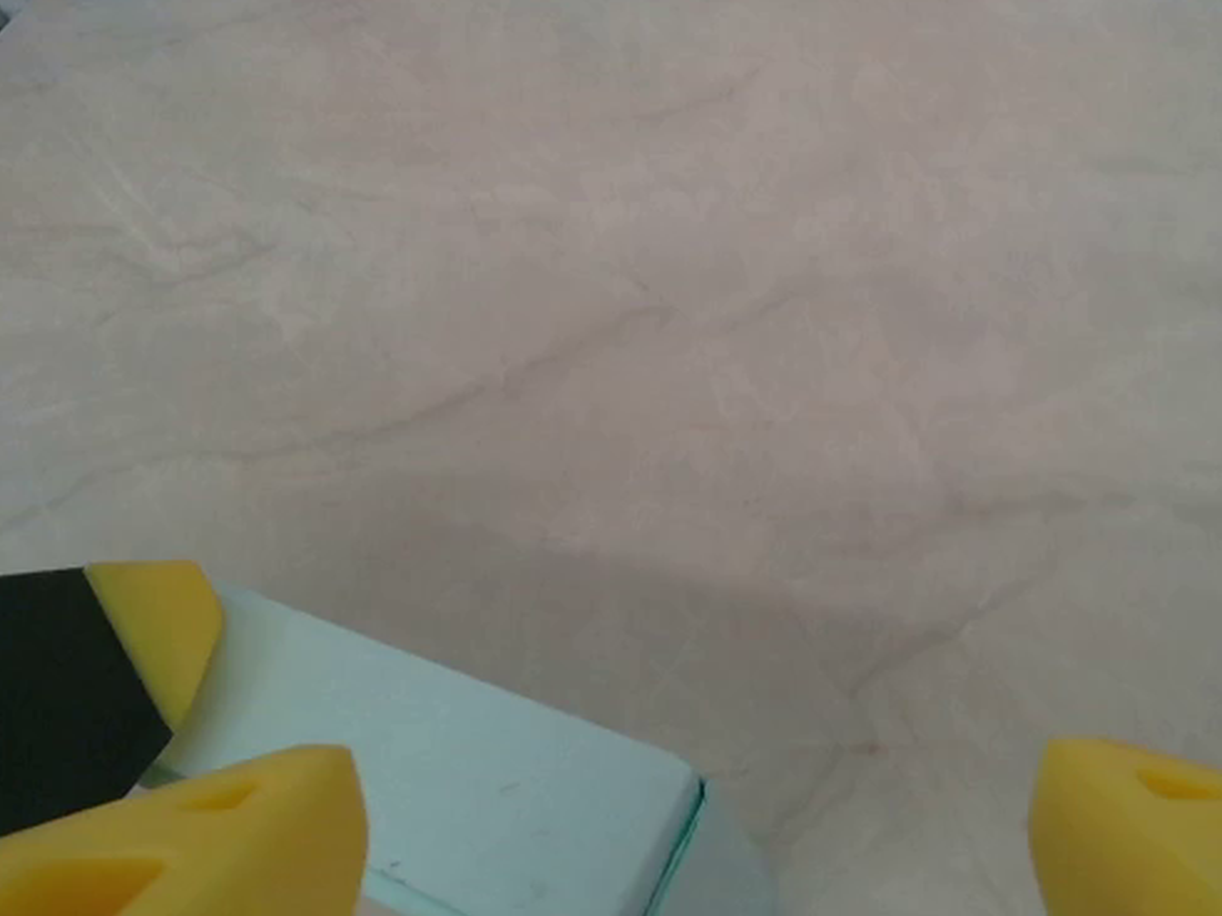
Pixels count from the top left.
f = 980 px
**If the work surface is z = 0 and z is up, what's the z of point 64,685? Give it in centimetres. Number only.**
14.1

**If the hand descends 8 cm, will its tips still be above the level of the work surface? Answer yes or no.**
Yes

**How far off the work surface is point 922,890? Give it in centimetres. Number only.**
0.0

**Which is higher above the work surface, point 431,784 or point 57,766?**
point 57,766

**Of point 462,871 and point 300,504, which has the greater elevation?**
point 462,871

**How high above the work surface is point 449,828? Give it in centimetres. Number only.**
10.5

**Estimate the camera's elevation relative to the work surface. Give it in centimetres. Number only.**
28.0

